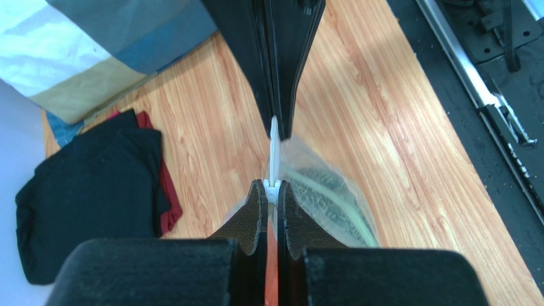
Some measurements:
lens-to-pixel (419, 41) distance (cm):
36.4
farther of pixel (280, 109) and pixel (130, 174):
pixel (130, 174)
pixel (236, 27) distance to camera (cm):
10.3
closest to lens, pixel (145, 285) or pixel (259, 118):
pixel (145, 285)
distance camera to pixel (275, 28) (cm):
10.3
